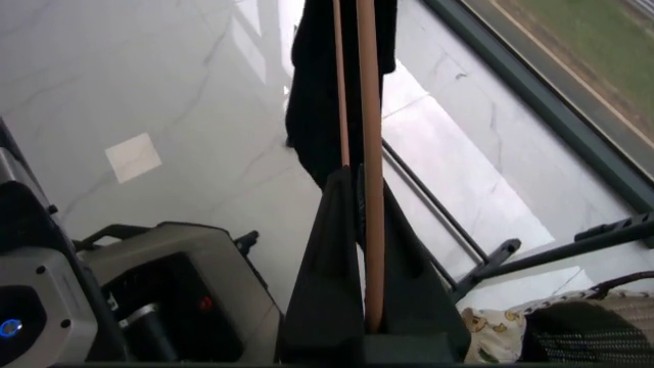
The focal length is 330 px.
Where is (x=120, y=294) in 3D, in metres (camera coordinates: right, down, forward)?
(-0.472, 0.257, 0.751)

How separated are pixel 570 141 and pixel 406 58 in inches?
27.66

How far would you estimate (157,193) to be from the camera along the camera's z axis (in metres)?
1.049

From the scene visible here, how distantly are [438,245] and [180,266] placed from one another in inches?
30.31

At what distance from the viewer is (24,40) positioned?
120.5 cm

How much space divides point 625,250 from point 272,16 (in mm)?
1585

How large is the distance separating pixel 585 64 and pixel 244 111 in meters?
1.220

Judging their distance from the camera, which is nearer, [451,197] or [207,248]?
[207,248]

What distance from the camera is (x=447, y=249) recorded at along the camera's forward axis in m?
1.065

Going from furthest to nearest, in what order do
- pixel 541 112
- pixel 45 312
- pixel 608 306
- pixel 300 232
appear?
pixel 541 112
pixel 300 232
pixel 608 306
pixel 45 312

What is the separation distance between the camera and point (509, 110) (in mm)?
1287

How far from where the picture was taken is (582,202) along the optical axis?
3.808 ft

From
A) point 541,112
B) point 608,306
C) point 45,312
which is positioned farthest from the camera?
point 541,112

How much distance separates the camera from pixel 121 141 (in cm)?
109.9

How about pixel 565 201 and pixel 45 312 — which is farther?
pixel 565 201

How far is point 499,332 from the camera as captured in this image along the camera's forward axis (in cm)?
54.7

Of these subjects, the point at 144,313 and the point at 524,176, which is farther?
the point at 524,176

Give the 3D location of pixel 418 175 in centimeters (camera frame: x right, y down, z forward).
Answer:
(32.8, -2.9, 115.8)

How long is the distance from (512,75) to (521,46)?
0.123 m

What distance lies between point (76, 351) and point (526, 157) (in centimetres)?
136.2

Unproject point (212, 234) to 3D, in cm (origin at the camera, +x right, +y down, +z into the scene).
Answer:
(-26.6, 12.1, 77.8)

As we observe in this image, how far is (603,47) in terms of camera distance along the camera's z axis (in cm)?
108.3

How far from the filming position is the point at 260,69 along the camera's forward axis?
128.3 cm
